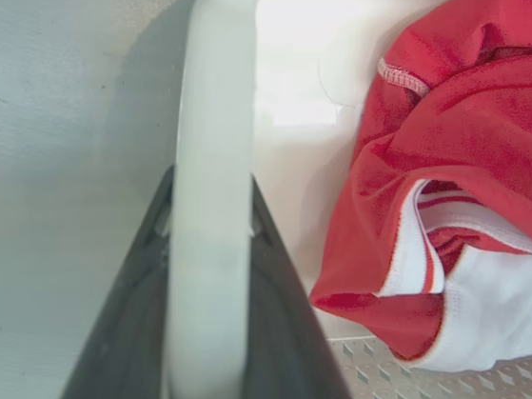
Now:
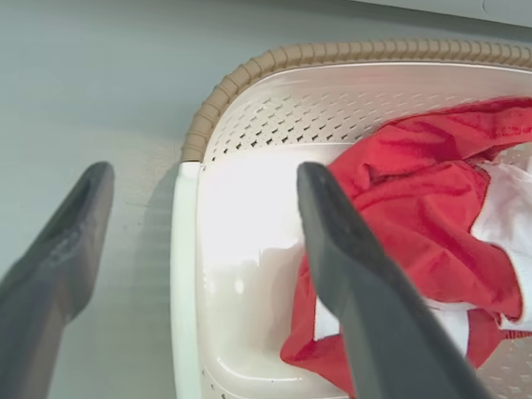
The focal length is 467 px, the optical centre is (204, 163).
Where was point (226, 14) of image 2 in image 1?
out of view
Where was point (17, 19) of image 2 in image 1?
out of view
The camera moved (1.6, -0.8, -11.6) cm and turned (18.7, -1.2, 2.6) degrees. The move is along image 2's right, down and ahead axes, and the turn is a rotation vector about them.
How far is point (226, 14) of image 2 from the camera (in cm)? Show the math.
In image 1: out of view, so can't triangulate
Depth ~ 34.3 cm
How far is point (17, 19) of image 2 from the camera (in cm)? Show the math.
In image 1: out of view, so can't triangulate
Depth ~ 34.0 cm
